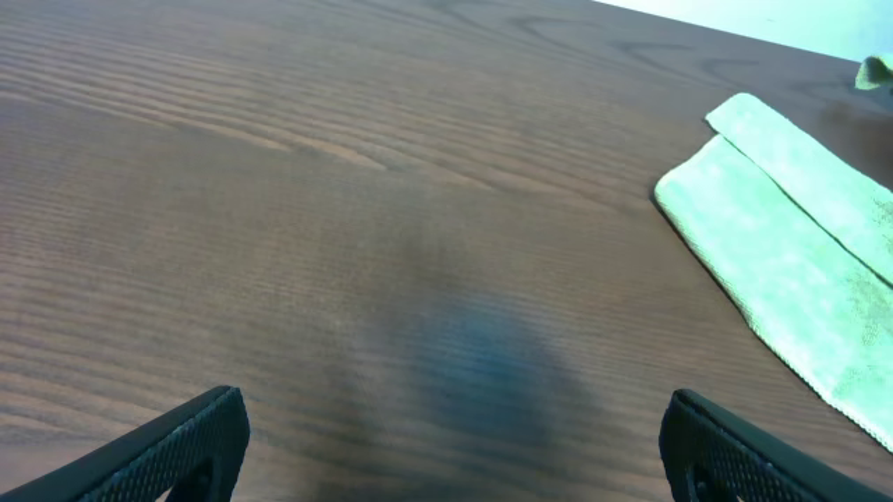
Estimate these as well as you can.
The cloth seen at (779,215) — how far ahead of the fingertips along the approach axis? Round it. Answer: 0.25 meters
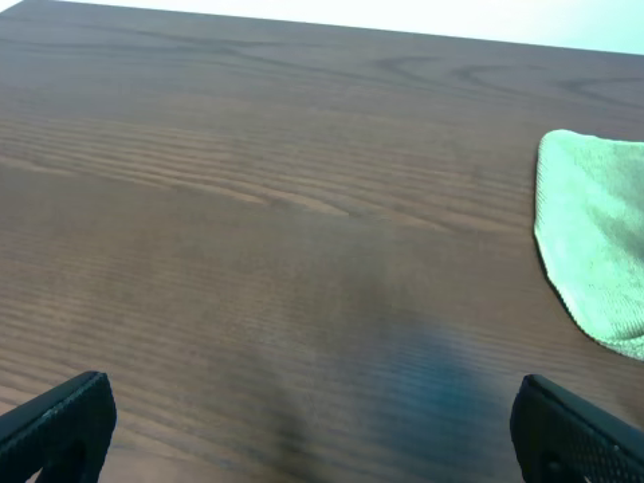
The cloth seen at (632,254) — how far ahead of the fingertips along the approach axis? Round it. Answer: 0.19 meters
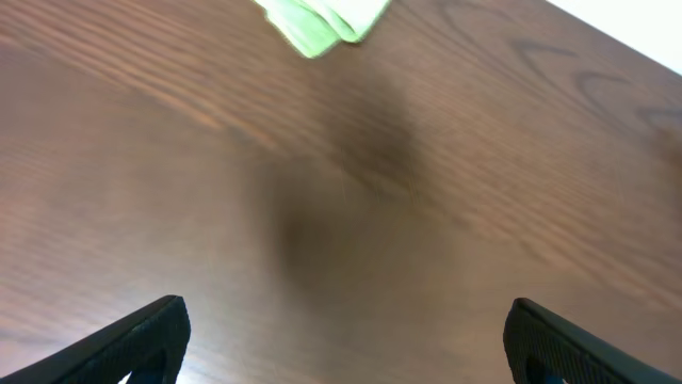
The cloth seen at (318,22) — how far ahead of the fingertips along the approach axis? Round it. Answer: 0.30 meters
